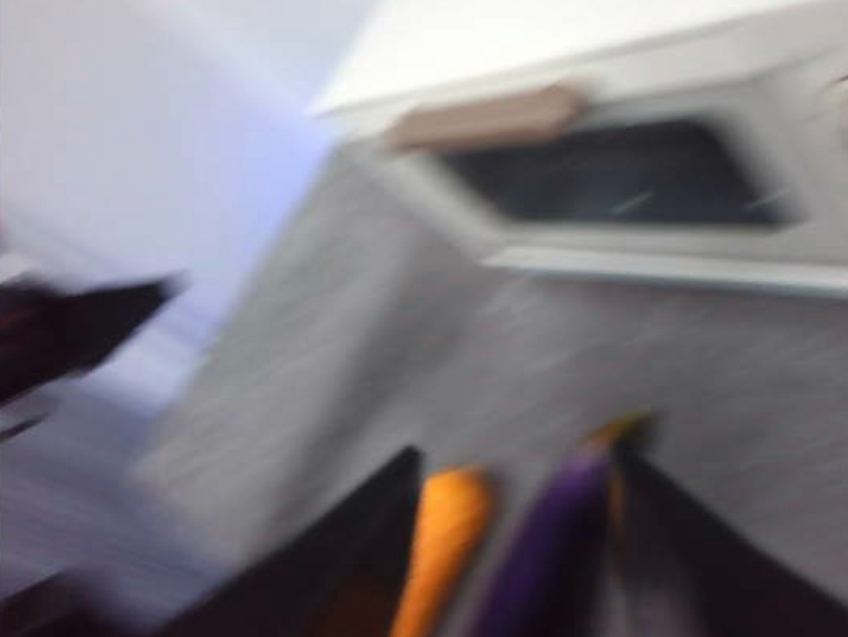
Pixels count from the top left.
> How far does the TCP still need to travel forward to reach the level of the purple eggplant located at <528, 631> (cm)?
17.2
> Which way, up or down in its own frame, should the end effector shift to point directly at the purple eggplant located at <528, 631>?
down
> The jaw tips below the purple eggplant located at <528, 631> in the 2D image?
no
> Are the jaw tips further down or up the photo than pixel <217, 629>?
up
